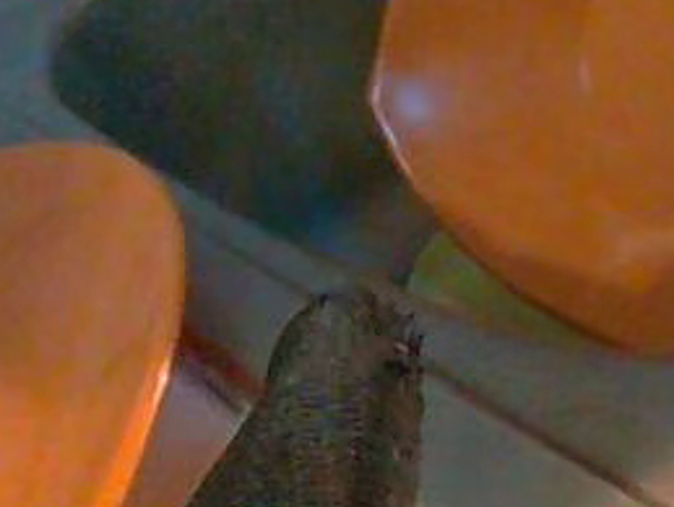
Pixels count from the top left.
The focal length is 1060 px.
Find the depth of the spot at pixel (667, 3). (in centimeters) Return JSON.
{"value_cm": 34.1}
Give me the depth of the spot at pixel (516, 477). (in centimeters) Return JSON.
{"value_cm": 14.0}
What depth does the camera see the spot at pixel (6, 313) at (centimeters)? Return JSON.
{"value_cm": 20.1}
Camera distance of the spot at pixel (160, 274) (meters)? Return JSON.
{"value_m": 0.177}
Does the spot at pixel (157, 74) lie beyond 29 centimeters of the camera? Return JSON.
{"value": true}
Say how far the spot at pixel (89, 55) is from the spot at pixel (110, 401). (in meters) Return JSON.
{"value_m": 0.221}
